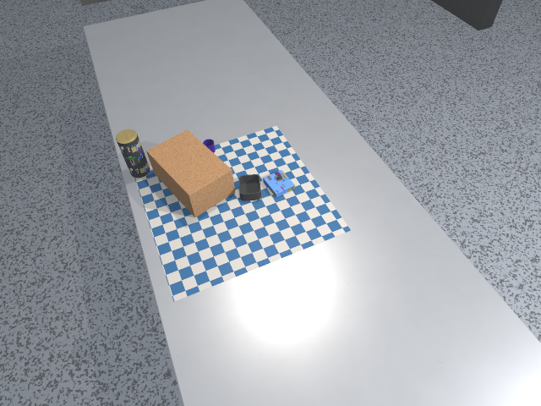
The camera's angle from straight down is 39 deg.
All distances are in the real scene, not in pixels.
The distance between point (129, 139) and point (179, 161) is 13 cm.
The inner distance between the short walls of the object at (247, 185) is 6 cm.
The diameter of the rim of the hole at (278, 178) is 2 cm.
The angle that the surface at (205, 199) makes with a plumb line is 0 deg.
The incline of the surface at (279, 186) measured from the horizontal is 1 deg.
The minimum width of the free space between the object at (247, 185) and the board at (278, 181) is 1 cm.
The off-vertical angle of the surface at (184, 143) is 90 deg.
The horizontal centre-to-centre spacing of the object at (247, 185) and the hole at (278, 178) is 8 cm.
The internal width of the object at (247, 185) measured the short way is 5 cm.
